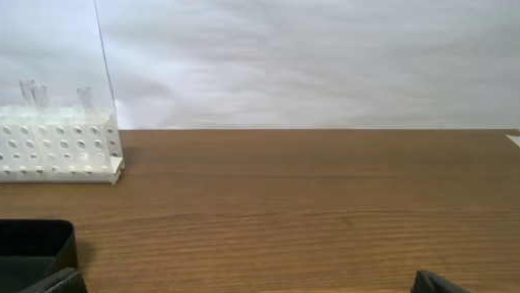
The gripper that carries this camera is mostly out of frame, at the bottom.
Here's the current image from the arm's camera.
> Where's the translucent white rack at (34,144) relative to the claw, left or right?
left
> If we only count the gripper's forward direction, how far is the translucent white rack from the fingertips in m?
0.297
